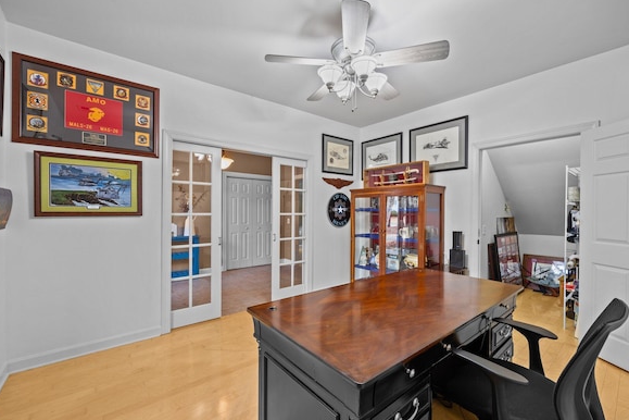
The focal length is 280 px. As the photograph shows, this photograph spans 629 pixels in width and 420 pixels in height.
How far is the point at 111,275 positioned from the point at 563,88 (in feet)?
14.8

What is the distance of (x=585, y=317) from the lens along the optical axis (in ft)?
7.98

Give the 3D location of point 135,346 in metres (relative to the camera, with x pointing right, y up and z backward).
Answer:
(-1.64, -1.25, -2.54)

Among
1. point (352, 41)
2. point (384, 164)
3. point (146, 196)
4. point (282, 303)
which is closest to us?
point (282, 303)

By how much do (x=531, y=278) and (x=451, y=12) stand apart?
4.17 m

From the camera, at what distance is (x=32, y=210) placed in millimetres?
2208

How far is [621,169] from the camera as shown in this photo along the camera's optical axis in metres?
2.21

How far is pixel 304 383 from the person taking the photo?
3.42ft

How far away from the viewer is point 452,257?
3361mm

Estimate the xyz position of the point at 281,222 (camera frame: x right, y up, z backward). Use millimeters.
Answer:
(-444, -177, -3855)

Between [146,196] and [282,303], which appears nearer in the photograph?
[282,303]

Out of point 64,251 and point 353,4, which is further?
point 64,251

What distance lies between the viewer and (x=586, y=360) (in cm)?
89

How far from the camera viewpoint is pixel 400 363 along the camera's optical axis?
91cm

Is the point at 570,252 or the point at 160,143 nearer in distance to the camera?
the point at 160,143

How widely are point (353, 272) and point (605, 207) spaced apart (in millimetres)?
2786

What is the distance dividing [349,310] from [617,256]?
2432 millimetres

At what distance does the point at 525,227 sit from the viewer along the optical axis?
4714 mm

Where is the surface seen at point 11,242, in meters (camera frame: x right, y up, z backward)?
(-2.29, -0.25, -2.13)

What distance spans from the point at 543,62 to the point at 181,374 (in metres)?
4.08

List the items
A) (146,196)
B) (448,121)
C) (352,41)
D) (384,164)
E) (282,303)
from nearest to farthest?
(282,303) < (352,41) < (146,196) < (448,121) < (384,164)

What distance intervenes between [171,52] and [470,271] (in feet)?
12.7

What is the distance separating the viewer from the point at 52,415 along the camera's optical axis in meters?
1.69
